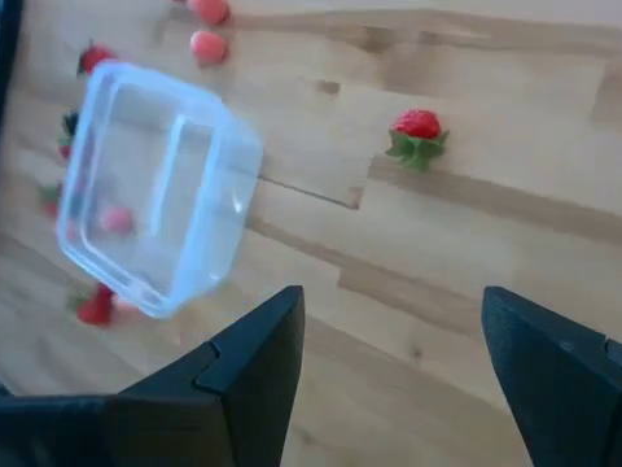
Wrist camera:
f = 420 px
the strawberry located at <416, 135> fingertip range (mm):
182
